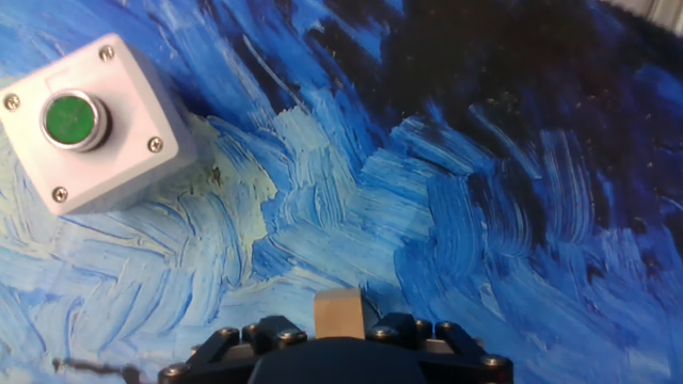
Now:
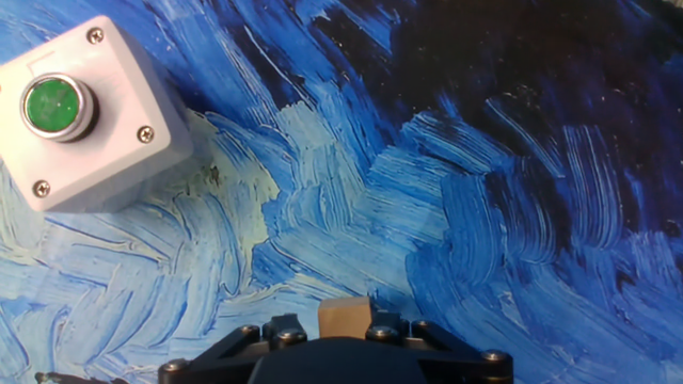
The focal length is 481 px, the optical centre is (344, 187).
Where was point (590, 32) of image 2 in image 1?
[568, 42]
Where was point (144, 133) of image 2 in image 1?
[154, 144]
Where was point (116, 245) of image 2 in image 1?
[125, 241]
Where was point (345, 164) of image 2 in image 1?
[338, 166]
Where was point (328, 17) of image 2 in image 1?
[322, 27]
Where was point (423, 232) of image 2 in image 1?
[410, 228]
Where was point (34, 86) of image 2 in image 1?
[52, 102]
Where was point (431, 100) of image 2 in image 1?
[419, 106]
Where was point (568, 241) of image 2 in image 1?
[543, 237]
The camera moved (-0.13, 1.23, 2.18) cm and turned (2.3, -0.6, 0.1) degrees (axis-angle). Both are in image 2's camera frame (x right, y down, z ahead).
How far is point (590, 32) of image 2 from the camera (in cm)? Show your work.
In image 1: (568, 42)
Lens distortion: small
Corrected for the turn = (568, 42) rotated by (-2.3, 0.6, -0.1) degrees = (571, 62)
Shift in y = 62 - 32 = 30 px
Pixels from centre = 62 - 187 = -125 px
Depth = (focal length * move down - pixels from centre * move ahead) / shift = (481 * 1.23 - (-125) * 2.18) / 30 = (591.63 - (-272.5)) / 30 = 864.13 / 30 = 28.8 cm
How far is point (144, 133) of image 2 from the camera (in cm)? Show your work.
In image 1: (154, 144)
Lens distortion: small
Corrected for the turn = (154, 144) rotated by (-2.3, 0.6, -0.1) degrees = (160, 164)
Shift in y = 164 - 133 = 31 px
Pixels from centre = 164 - 187 = -23 px
Depth = (focal length * move down - pixels from centre * move ahead) / shift = (481 * 1.23 - (-23) * 2.18) / 31 = (591.63 - (-50.14)) / 31 = 641.77 / 31 = 20.7 cm
